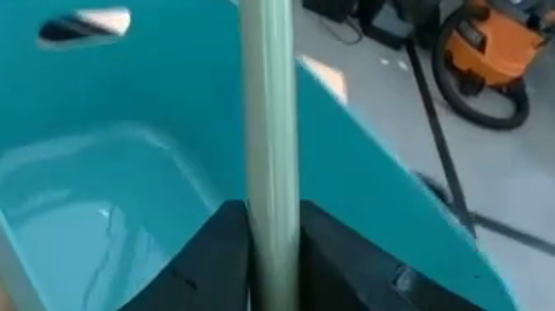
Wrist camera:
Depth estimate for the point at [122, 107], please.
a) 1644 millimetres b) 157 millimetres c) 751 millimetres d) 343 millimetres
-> d
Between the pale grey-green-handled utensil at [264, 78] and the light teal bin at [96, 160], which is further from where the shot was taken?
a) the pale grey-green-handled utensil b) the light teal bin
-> b
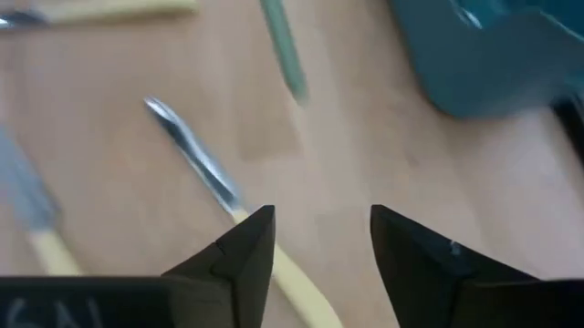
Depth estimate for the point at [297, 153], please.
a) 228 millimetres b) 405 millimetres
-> a
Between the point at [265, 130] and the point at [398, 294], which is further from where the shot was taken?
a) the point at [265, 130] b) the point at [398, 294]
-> a
